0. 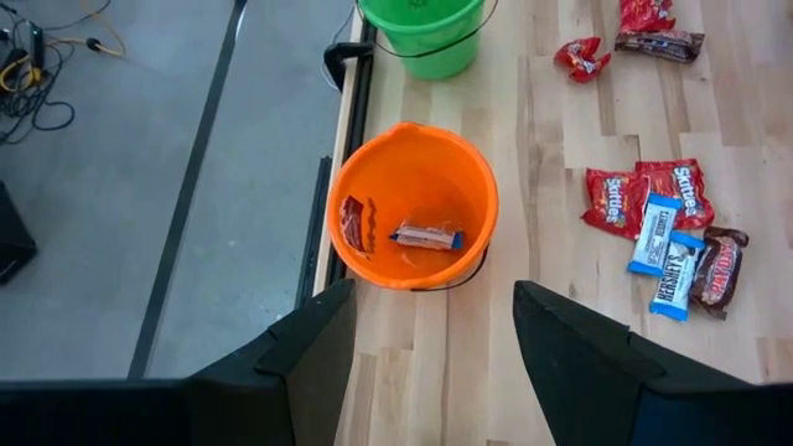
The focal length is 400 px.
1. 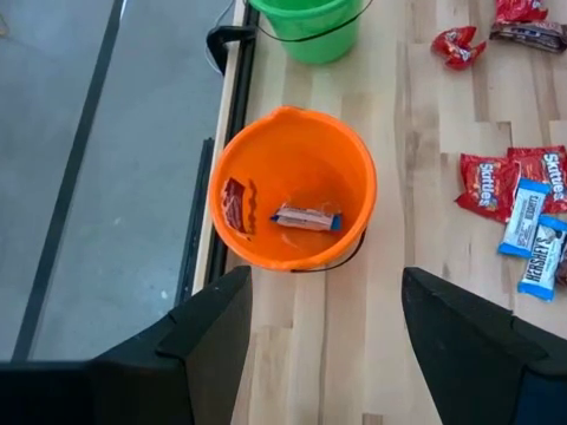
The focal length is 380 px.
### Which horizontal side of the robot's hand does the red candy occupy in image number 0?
right

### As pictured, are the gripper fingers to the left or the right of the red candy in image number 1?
left

